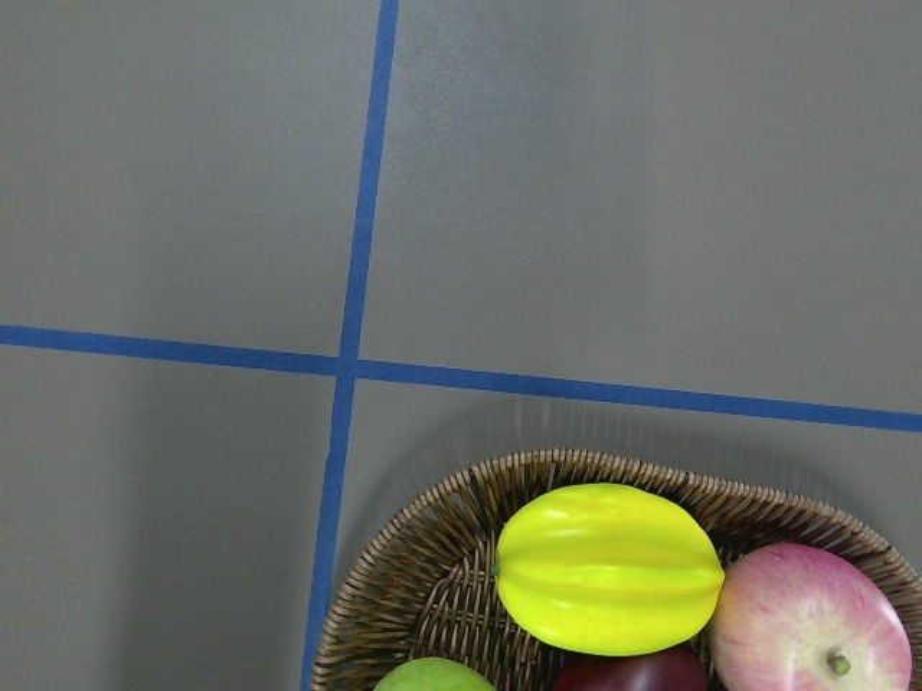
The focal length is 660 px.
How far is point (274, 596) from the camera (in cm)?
33.8
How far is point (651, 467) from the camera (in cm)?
31.4
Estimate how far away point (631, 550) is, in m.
0.290
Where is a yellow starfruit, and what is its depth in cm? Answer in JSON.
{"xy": [607, 569], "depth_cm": 28.6}
